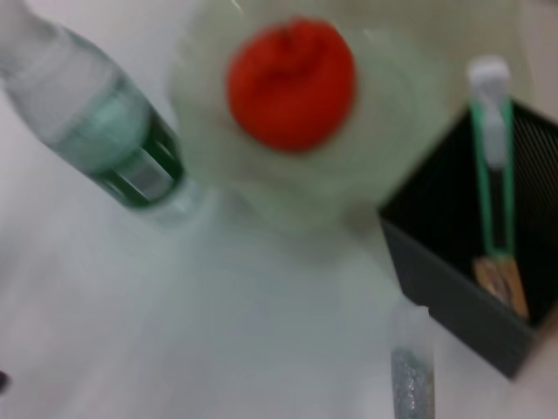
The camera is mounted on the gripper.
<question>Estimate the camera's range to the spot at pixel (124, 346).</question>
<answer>357 millimeters</answer>
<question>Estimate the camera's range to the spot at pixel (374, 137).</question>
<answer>357 millimeters</answer>
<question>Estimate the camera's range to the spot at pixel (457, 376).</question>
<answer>288 millimeters</answer>
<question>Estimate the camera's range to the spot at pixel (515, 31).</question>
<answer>340 millimeters</answer>
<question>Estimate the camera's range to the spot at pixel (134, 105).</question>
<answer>294 millimeters</answer>
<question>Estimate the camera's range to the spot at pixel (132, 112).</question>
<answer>291 millimeters</answer>
